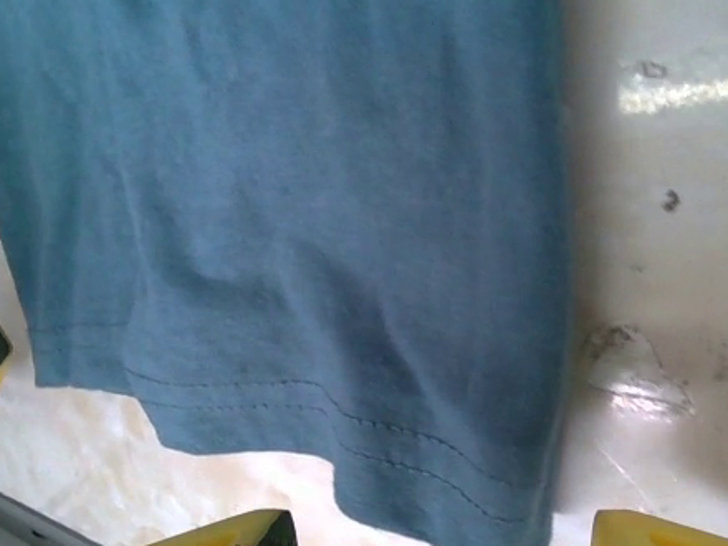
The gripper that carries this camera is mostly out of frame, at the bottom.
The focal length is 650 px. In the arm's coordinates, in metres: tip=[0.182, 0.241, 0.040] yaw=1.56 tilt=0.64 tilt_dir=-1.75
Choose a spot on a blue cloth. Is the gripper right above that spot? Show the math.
Blue cloth: pixel (260, 116)
Where the gripper would land: (505, 483)
Offset right in the image ≈ -0.063 m
Offset up in the image ≈ 0.055 m
Image right, in the arm's axes = (cos(yaw), sin(yaw)) = (cos(1.56), sin(1.56)) = (0.011, 1.000)
Image up, in the arm's axes = (-sin(yaw), cos(yaw)) = (-1.000, 0.011)
Move = offset right · image right + offset up · image up = -0.063 · (0.011, 1.000) + 0.055 · (-1.000, 0.011) = (-0.056, -0.062) m
Goal = tip + move = (0.182, 0.241) + (-0.056, -0.062) = (0.126, 0.179) m
Distance to move = √((-0.056)² + (-0.062)²) = 0.084 m
Lined up (within 0.02 m)? 0.084 ≥ 0.02, so no
